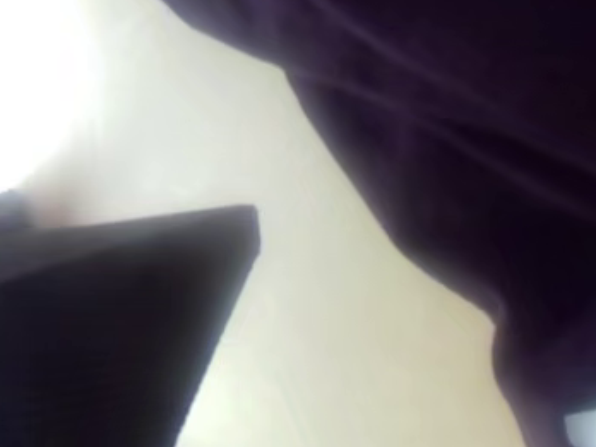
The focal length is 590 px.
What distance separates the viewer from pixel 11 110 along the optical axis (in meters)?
0.407

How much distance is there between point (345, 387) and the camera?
22.3 cm

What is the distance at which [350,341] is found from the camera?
0.207m

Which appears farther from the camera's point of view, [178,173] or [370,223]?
[178,173]

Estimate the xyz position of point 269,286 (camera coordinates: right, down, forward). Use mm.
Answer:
(-11, 25, 227)

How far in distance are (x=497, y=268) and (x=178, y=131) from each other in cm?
15.1

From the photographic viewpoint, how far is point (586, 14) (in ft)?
0.255

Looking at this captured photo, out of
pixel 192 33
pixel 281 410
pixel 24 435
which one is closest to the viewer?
pixel 24 435

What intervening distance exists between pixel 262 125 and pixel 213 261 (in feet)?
0.323

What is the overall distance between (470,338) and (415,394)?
41 mm

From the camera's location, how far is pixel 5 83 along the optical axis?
1.301ft

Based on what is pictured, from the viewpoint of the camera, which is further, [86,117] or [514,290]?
[86,117]

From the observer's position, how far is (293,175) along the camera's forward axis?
18.8 centimetres

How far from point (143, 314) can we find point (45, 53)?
0.937 ft

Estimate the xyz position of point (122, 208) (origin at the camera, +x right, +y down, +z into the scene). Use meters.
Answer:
(-0.092, -0.004, 0.301)

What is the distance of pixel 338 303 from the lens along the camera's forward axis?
7.92 inches

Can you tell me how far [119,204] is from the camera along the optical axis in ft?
0.997

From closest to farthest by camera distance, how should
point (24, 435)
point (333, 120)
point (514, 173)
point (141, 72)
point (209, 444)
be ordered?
point (24, 435) → point (514, 173) → point (333, 120) → point (141, 72) → point (209, 444)

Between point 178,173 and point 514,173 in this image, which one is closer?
point 514,173

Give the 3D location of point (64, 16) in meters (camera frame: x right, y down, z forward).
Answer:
(-0.126, -0.097, 0.277)

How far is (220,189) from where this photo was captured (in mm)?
223

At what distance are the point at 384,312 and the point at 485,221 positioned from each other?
79 millimetres

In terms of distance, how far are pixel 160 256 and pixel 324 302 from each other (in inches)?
5.04
